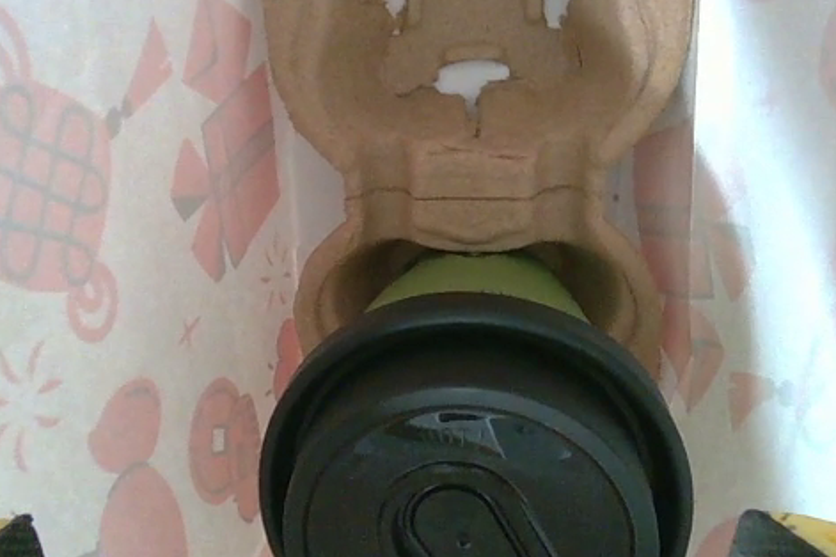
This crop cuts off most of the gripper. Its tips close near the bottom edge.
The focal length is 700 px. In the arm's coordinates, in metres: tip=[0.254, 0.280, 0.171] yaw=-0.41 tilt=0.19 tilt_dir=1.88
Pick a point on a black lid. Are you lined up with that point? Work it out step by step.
Black lid: pixel (604, 440)
Where the gripper would land: (406, 427)
Gap right in the image ~ 0.034 m
Gap up in the image ~ 0.000 m
Image right, in the arm's axes = (cos(yaw), sin(yaw)) = (cos(-0.41), sin(-0.41)) = (0.917, -0.399)
Image up, in the arm's axes = (-sin(yaw), cos(yaw)) = (0.399, 0.917)
Move = gap right * image right + gap up * image up = 0.034 * (0.917, -0.399) + 0.000 * (0.399, 0.917) = (0.031, -0.014) m
Target = tip + move = (0.254, 0.280) + (0.031, -0.014) = (0.285, 0.266) m
Length of the move = sqrt(0.031**2 + (-0.014)**2) = 0.034 m
Lined up (within 0.02 m)? 0.034 >= 0.02, so no
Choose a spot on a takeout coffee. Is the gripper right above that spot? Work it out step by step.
Takeout coffee: pixel (474, 527)
Where the gripper would land: (406, 427)
Gap right in the image ~ 0.012 m
Gap up in the image ~ -0.021 m
Image right, in the arm's axes = (cos(yaw), sin(yaw)) = (cos(-0.41), sin(-0.41)) = (0.917, -0.399)
Image up, in the arm's axes = (-sin(yaw), cos(yaw)) = (0.399, 0.917)
Move = gap right * image right + gap up * image up = 0.012 * (0.917, -0.399) + (-0.021) * (0.399, 0.917) = (0.003, -0.024) m
Target = tip + move = (0.254, 0.280) + (0.003, -0.024) = (0.257, 0.256) m
Length of the move = sqrt(0.003**2 + (-0.024)**2) = 0.024 m
Lined up (within 0.02 m)? 0.024 >= 0.02, so no
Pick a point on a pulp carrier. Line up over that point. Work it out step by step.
Pulp carrier: pixel (480, 77)
Where the gripper would land: (406, 427)
Gap right in the image ~ 0.012 m
Gap up in the image ~ 0.058 m
Image right, in the arm's axes = (cos(yaw), sin(yaw)) = (cos(-0.41), sin(-0.41)) = (0.917, -0.399)
Image up, in the arm's axes = (-sin(yaw), cos(yaw)) = (0.399, 0.917)
Move = gap right * image right + gap up * image up = 0.012 * (0.917, -0.399) + 0.058 * (0.399, 0.917) = (0.034, 0.048) m
Target = tip + move = (0.254, 0.280) + (0.034, 0.048) = (0.288, 0.328) m
Length of the move = sqrt(0.034**2 + 0.048**2) = 0.059 m
Lined up before moving (within 0.02 m)? 0.059 >= 0.02, so no
